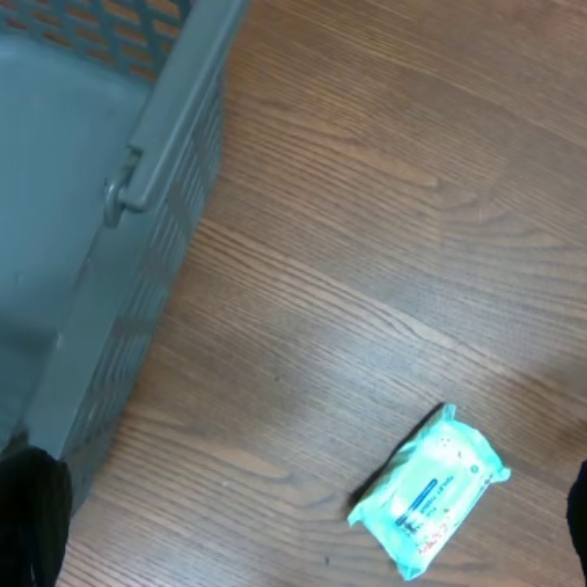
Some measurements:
### How far to the side of the end effector does the small teal packet at (x=416, y=504) lie? Spell it out.
Right by eight centimetres

### camera image wise should i go up or down to be aiming at the small teal packet at (x=416, y=504)
Down

### What is the depth gap between the gripper fingertips and the small teal packet at (x=416, y=504), along the approach direction only? Spell it out.
Twenty-three centimetres

